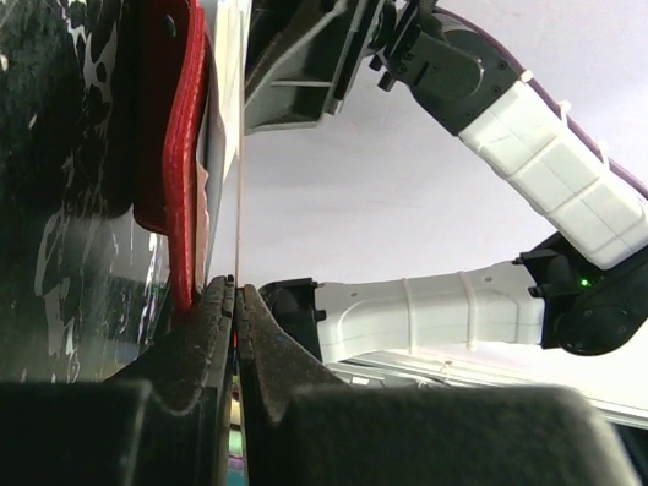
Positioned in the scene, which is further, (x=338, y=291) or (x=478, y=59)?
(x=338, y=291)

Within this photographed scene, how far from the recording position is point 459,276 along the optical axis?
51.6 cm

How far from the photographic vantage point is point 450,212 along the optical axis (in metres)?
0.773

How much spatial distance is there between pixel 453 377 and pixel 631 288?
495 millimetres

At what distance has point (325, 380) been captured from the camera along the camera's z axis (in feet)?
0.269

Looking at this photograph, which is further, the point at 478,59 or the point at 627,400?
the point at 627,400

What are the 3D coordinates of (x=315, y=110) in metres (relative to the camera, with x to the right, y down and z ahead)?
(-0.005, -0.074, 0.299)

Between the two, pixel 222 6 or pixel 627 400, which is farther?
pixel 627 400

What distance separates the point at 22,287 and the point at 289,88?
21.0 centimetres

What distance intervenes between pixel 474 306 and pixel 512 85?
8.11 inches

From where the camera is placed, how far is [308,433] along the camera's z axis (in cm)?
3.4

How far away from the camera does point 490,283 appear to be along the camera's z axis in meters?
0.498

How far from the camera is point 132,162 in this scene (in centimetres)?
19.2

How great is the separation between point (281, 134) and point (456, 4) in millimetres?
255

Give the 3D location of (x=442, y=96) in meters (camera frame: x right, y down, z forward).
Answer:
(0.079, -0.099, 0.369)

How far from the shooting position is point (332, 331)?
19.75 inches

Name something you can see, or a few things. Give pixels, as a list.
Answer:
- red cover (178, 114)

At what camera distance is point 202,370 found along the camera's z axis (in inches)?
3.27
